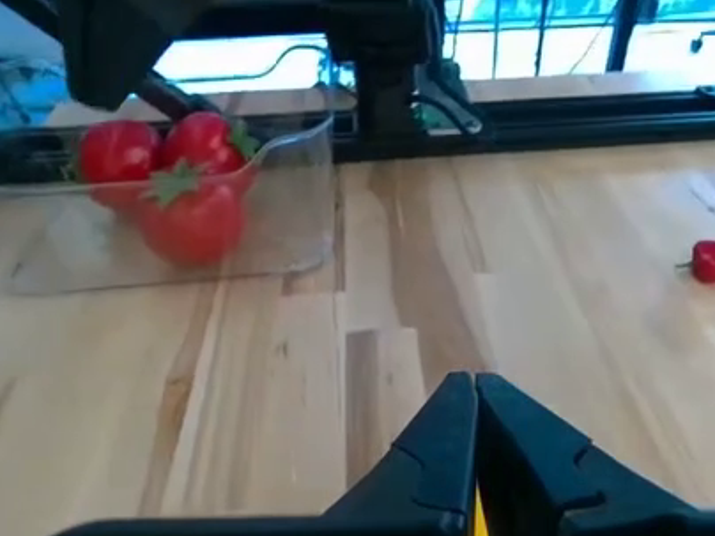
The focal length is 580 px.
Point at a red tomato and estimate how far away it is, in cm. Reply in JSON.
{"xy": [199, 145], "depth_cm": 39.8}
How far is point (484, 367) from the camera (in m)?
0.338
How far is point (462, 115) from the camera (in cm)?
52.8
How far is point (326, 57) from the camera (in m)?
0.522
